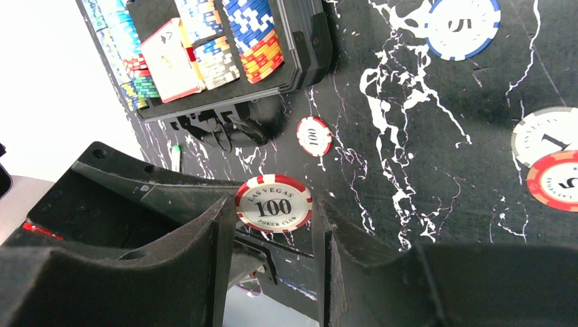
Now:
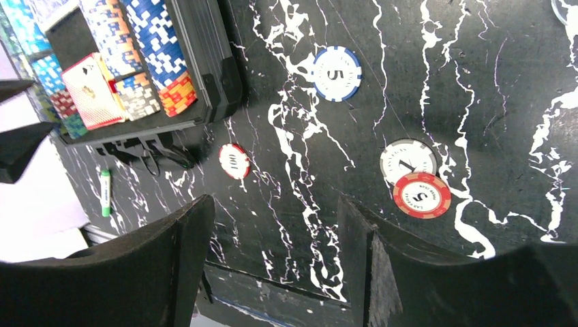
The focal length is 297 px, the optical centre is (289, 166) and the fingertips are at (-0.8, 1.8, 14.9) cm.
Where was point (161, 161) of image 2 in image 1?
[233, 136]
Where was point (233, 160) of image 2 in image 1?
[313, 135]
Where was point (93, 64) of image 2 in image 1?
[172, 31]
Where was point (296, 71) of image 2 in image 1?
[402, 26]
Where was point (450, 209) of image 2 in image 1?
out of view
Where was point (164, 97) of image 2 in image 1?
[248, 60]
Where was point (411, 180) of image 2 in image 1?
[560, 160]
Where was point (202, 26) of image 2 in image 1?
out of view
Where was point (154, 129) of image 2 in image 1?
[231, 100]
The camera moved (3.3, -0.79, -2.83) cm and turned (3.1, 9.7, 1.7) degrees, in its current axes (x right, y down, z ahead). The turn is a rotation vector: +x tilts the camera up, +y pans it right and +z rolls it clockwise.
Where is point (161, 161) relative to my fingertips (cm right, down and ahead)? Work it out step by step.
Match in image 1: (233, 136)
Lens distortion: small, but there's too little parallax to triangulate reliably
Depth ≈ 35.4 cm
Right of the camera = (x - centre x) × depth / focal length = (161 - 289) × 35.4 / 297 = -15.3 cm
Down from the camera = (y - centre y) × depth / focal length = (161 - 166) × 35.4 / 297 = -0.6 cm
Offset = (right, down, depth) - fingertips = (-15.3, -0.6, 35.4) - (-0.8, 1.8, 14.9) = (-14.5, -2.4, 20.5) cm
Between the fingers? no
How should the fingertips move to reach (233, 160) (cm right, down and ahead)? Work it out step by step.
Match in image 1: (313, 135)
Lens distortion: small
Corrected for the turn = (313, 135) rotated by (-3.1, -9.7, -1.7) degrees = (262, 151)
Shift in x = 262 - 233 = 29 px
Pixels from centre = 262 - 289 = -27 px
Depth = (focal length × move right - pixels from centre × move ahead) / shift = (297 × 3.3 - (-27) × (-2.83)) / 29 = (980.1 - 76.41) / 29 = 903.69 / 29 = 31.2 cm
Right of the camera = (x - centre x) × depth / focal length = (233 - 289) × 31.2 / 297 = -5.9 cm
Down from the camera = (y - centre y) × depth / focal length = (160 - 166) × 31.2 / 297 = -0.6 cm
Offset = (right, down, depth) - fingertips = (-5.9, -0.6, 31.2) - (-0.8, 1.8, 14.9) = (-5.1, -2.4, 16.3) cm
Between the fingers? no
